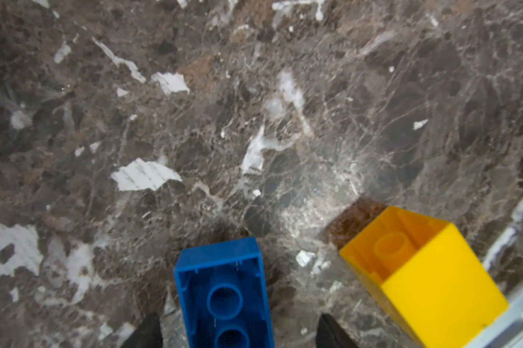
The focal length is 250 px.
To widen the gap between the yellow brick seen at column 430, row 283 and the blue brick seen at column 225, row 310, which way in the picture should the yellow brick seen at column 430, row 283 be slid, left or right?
right
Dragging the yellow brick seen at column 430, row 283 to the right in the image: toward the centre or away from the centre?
away from the centre
